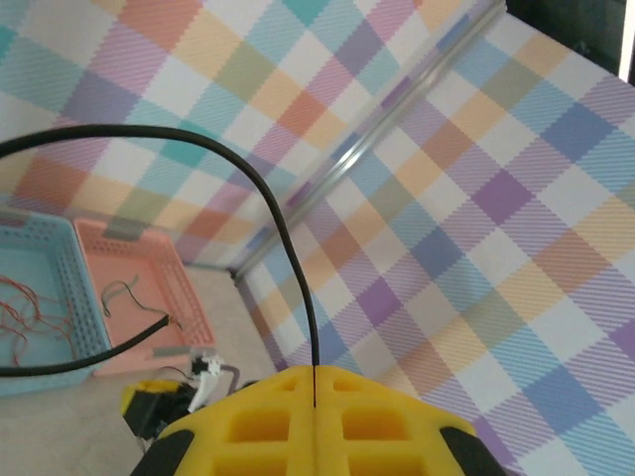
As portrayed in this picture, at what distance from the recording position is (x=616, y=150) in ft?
2.269

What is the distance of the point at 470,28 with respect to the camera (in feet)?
2.873

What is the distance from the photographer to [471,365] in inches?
30.43

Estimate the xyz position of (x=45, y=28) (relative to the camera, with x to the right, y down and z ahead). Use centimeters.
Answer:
(-35.1, -27.8, 50.8)

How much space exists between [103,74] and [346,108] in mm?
506

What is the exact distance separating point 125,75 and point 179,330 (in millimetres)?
486

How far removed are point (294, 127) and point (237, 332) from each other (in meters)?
0.502

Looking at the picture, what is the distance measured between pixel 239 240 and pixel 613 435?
878 mm

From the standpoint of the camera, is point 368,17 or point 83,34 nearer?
point 83,34

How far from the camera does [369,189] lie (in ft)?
3.211

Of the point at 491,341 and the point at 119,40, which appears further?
the point at 491,341

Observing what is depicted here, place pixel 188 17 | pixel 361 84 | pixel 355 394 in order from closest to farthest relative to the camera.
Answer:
pixel 355 394, pixel 188 17, pixel 361 84

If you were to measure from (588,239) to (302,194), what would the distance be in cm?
64.6

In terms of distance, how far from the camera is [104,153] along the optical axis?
68.2 centimetres

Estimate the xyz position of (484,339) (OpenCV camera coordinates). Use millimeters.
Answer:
(342, 199, 768)

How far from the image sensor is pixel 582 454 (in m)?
0.652

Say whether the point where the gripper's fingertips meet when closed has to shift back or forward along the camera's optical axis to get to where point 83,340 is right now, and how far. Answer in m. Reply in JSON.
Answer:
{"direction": "forward", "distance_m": 0.514}

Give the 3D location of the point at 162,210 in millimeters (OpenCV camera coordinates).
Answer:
(-327, -63, 850)

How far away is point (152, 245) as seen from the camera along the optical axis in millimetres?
863

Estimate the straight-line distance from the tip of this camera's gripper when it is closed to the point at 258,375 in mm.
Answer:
859

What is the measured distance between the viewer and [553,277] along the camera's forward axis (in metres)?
0.719

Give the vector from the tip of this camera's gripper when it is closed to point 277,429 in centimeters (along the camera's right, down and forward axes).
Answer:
(-0.7, 0.0, -2.1)

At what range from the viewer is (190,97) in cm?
68.3

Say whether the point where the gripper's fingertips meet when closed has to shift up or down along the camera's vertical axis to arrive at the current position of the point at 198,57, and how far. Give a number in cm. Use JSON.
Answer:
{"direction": "up", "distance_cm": 33.6}

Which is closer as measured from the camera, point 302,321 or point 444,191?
point 444,191

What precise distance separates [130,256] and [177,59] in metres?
0.435

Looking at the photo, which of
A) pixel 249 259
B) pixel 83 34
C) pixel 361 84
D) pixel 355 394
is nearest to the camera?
pixel 355 394
